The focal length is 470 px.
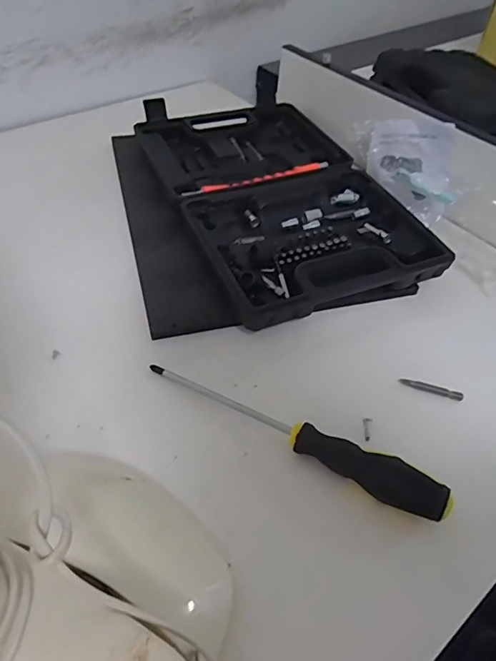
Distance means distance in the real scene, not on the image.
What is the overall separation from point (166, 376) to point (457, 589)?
0.777 feet

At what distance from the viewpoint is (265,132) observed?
596 millimetres

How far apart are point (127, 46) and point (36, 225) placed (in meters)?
0.321

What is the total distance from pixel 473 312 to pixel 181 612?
0.365 m

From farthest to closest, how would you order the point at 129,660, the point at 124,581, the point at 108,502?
1. the point at 108,502
2. the point at 124,581
3. the point at 129,660

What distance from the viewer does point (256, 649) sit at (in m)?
0.258

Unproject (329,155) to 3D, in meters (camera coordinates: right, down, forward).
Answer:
(0.095, -0.204, 0.550)

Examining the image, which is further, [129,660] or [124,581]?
[124,581]

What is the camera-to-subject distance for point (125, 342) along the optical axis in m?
0.383

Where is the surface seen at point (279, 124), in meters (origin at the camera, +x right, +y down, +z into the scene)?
(0.040, -0.262, 0.601)

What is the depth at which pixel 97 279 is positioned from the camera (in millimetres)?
430

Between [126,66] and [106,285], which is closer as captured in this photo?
[106,285]

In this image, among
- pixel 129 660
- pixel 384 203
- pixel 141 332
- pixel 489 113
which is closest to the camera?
pixel 129 660

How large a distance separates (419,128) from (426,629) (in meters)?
0.458

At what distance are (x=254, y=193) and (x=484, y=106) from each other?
1.064 ft

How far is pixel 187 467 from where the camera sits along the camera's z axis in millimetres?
321

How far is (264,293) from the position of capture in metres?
0.397

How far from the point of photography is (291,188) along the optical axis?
48.3 cm

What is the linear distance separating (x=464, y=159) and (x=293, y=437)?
344mm

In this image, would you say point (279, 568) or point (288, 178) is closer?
point (279, 568)

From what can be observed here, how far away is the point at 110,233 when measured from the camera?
0.470 m

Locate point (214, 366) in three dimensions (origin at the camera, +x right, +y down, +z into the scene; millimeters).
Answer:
(-27, 28, 373)

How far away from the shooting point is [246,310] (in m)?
0.371
